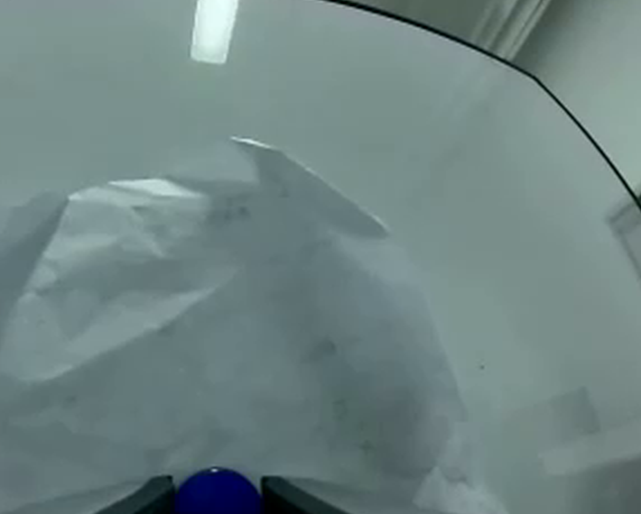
Depth of the spot at (301, 153) from the viewer?
=> roughly 0.204 m
What's the range from the camera to the paper located at (171, 335)?
=> roughly 0.108 m
Give me the depth of the blue magnet located at (218, 512).
=> roughly 0.085 m
Any idea how far the blue magnet located at (218, 512) is from the paper located at (171, 335)?
=> roughly 0.063 m
Is the distance from the camera to the spot at (494, 268) smaller than the distance from the camera to the spot at (106, 423)?
=> nope
